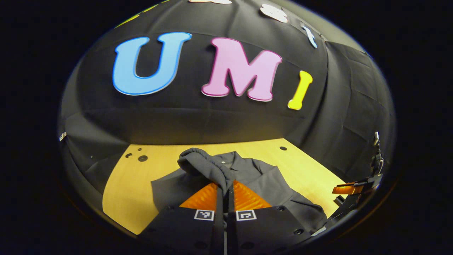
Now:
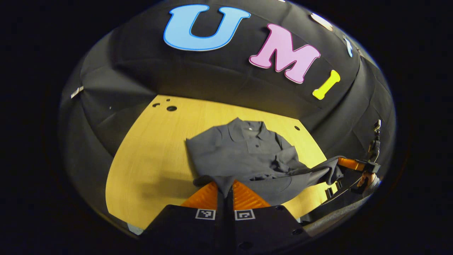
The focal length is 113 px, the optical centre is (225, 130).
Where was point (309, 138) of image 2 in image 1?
[300, 154]
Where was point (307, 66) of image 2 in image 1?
[270, 78]
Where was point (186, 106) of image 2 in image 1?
[156, 154]
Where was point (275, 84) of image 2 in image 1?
[242, 111]
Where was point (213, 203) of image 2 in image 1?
on the gripper
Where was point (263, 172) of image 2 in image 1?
hidden
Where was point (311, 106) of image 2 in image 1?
[292, 119]
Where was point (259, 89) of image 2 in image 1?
[226, 120]
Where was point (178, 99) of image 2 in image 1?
[149, 147]
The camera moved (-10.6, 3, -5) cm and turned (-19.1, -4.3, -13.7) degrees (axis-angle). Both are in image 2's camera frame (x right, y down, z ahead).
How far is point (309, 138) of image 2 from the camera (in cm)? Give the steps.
Match in image 1: (300, 154)
Lens distortion: too large to triangulate
Depth ≈ 70.9 cm
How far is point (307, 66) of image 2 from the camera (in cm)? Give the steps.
Match in image 1: (270, 78)
Lens distortion: too large to triangulate
Depth ≈ 37.6 cm
